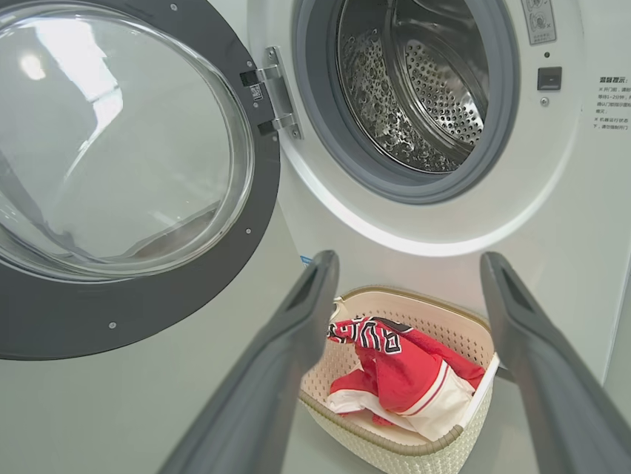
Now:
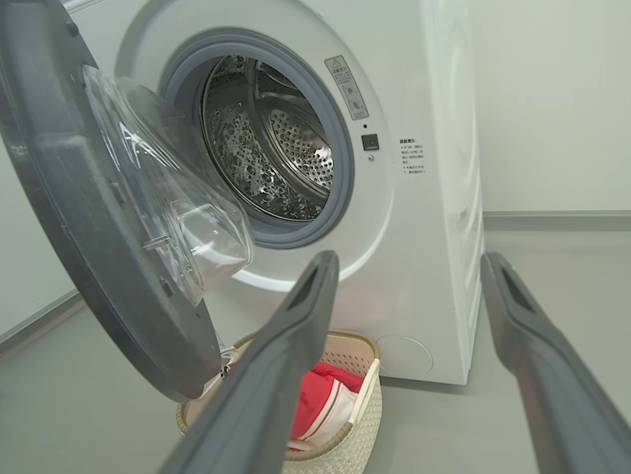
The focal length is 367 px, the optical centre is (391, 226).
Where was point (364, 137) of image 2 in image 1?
[542, 71]
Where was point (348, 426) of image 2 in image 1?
[460, 428]
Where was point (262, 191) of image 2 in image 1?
[386, 132]
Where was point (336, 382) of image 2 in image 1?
[444, 364]
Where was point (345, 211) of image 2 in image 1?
[492, 167]
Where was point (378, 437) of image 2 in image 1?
[481, 432]
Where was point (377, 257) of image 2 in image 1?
[522, 233]
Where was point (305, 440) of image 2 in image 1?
[403, 417]
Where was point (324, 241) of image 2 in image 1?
[459, 201]
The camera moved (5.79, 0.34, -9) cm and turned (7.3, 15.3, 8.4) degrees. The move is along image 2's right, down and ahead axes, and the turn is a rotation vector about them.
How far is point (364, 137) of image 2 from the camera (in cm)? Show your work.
Same point in image 1: (542, 71)
Lens distortion: small
Without the rotation = (542, 71) rotated by (-7.3, -15.3, -8.4) degrees = (415, 120)
Shift in x = 415 − 364 = 51 px
Pixels from centre = 415 − 391 = 24 px
Depth = (focal length × move right − pixels from centre × move ahead) ÷ shift = (367 × 5.79 − 24 × (-9)) ÷ 51 = (2124.93 − (-216)) ÷ 51 = 2340.93 ÷ 51 = 45.9 cm
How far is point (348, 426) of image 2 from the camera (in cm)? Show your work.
Same point in image 1: (460, 428)
Lens distortion: small
Without the rotation = (460, 428) rotated by (-7.3, -15.3, -8.4) degrees = (397, 481)
Shift in y = 481 − 426 = 55 px
Pixels from centre = 481 − 226 = 255 px
Depth = (focal length × move down − pixels from centre × move ahead) ÷ shift = (367 × 0.34 − 255 × (-9)) ÷ 55 = (124.78 − (-2295)) ÷ 55 = 2419.78 ÷ 55 = 44.0 cm
